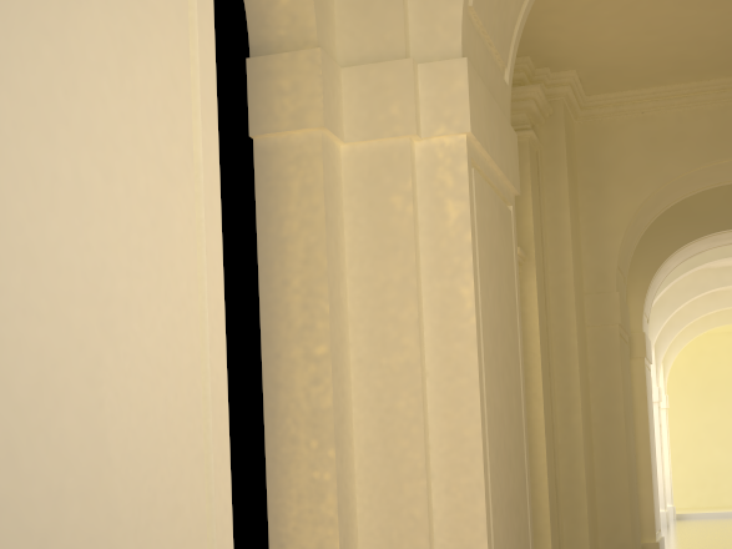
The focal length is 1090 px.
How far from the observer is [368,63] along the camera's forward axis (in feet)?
20.8

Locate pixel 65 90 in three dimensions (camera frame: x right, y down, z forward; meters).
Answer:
(-0.63, -0.38, 2.43)

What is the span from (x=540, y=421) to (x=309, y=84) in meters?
7.34

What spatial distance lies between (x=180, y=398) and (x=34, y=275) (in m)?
0.61

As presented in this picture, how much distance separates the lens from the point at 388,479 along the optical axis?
19.3ft

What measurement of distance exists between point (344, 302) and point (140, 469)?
361 centimetres

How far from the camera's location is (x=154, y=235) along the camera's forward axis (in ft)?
8.88

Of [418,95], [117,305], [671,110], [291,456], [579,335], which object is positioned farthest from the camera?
[671,110]

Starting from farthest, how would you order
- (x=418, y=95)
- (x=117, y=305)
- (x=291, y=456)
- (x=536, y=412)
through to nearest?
(x=536, y=412), (x=418, y=95), (x=291, y=456), (x=117, y=305)

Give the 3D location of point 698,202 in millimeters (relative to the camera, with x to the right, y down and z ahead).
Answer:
(5673, -1232, 18452)

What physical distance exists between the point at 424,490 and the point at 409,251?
4.32ft

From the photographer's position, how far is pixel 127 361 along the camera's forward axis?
2.52 metres

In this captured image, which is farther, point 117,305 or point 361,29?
point 361,29

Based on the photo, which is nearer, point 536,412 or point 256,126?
point 256,126

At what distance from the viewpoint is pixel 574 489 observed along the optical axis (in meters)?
13.0

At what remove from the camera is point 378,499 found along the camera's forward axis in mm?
5889

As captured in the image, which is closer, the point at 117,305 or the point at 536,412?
the point at 117,305

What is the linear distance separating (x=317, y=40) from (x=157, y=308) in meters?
3.69

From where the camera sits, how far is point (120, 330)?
251 cm

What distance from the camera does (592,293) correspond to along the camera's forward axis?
1428 cm

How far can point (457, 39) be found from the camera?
6290 millimetres

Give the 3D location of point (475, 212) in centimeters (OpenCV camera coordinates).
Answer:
(63, -35, 624)

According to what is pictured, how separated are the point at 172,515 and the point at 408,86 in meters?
3.98
